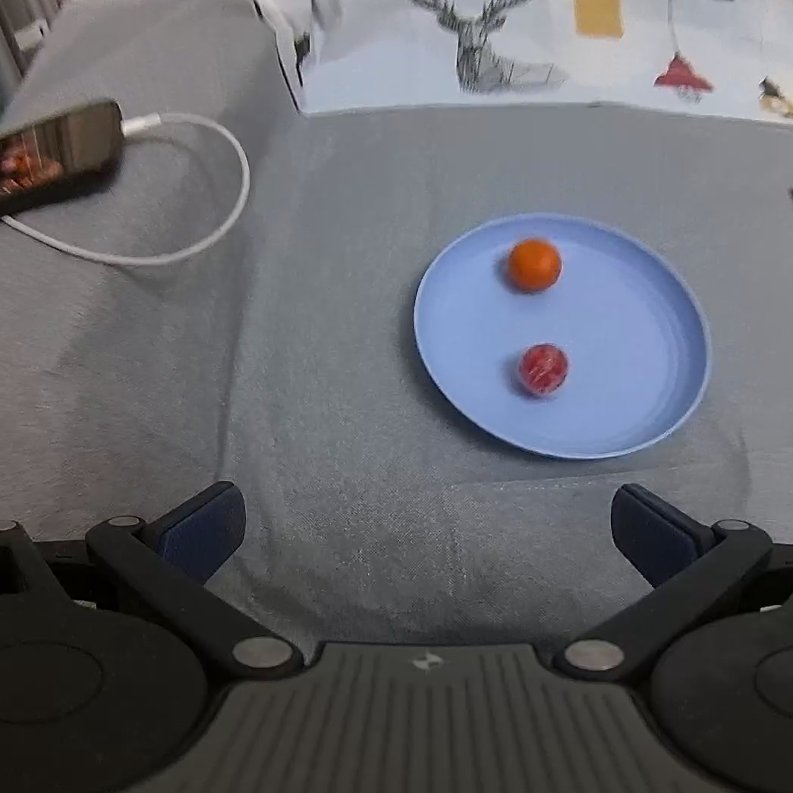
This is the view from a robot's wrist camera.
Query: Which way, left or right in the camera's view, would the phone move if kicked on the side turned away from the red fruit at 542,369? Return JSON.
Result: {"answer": "right"}
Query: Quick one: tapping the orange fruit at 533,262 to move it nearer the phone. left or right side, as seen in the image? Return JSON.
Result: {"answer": "right"}
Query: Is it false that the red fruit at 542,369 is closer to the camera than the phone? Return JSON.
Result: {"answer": "yes"}
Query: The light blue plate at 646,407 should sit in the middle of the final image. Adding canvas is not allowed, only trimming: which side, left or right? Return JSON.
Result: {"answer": "left"}
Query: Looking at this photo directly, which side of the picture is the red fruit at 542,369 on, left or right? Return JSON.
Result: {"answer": "right"}
